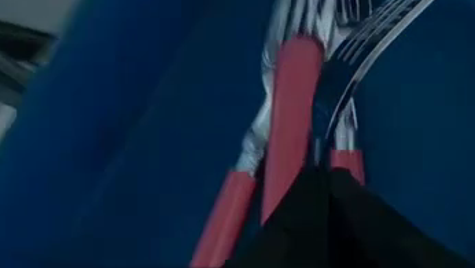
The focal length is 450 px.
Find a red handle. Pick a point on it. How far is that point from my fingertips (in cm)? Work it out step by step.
Where the fingertips would meet: pixel (335, 193), depth: about 11.0 cm
Red handle: pixel (301, 55), depth: about 19.2 cm
Ahead = object depth - fingertip depth = 19.2 - 11.0 = 8.2 cm
Right of the fingertips: about -0.7 cm
Down from the fingertips: about -4.5 cm
Straight-line distance = sqrt(ahead^2 + right^2 + down^2) = sqrt(8.2^2 + (-0.7)^2 + (-4.5)^2) = 9.4 cm
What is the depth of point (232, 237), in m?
0.195
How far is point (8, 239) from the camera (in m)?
0.188
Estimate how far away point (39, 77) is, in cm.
15.3
